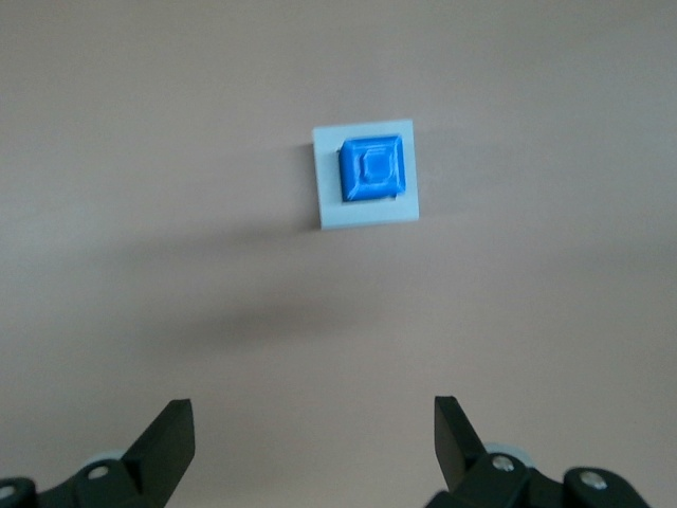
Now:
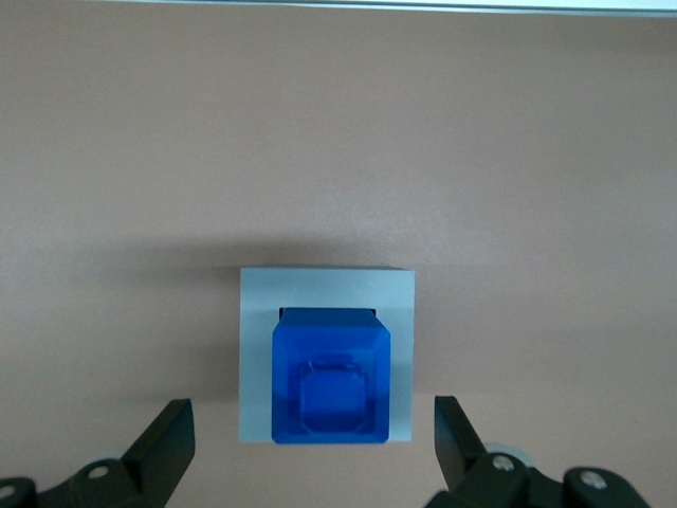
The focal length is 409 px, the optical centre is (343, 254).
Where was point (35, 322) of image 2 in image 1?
[175, 195]
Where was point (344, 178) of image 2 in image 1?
[363, 78]
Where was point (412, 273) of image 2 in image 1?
[413, 121]
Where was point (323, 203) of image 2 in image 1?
[351, 97]
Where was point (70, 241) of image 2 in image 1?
[189, 140]
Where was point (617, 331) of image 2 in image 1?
[556, 165]
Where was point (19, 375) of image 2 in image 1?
[170, 230]
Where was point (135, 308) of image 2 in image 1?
[237, 180]
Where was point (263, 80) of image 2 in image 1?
[301, 15]
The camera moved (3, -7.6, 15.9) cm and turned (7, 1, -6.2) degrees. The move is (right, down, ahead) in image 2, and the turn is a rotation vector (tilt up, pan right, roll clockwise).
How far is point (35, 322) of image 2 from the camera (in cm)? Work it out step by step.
In image 1: (175, 195)
Lens distortion: small
Without the rotation = (175, 195) rotated by (-7, -1, 6.2) degrees = (173, 227)
Shift in x = 173 - 35 = 138 px
Pixels from centre = 173 - 343 = -170 px
Depth = (focal length * move right - pixels from centre * move ahead) / shift = (409 * 3 - (-170) * 15.9) / 138 = (1227 - (-2703)) / 138 = 3930 / 138 = 28.5 cm
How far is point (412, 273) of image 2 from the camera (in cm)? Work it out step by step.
In image 1: (413, 121)
Lens distortion: small
Without the rotation = (413, 121) rotated by (-7, -1, 6.2) degrees = (415, 182)
Shift in y = 182 - 273 = -91 px
Pixels from centre = 182 - 254 = -72 px
Depth = (focal length * move down - pixels from centre * move ahead) / shift = (409 * (-7.6) - (-72) * 15.9) / (-91) = (-3108.4 - (-1144.8)) / (-91) = -1963.6 / (-91) = 21.6 cm
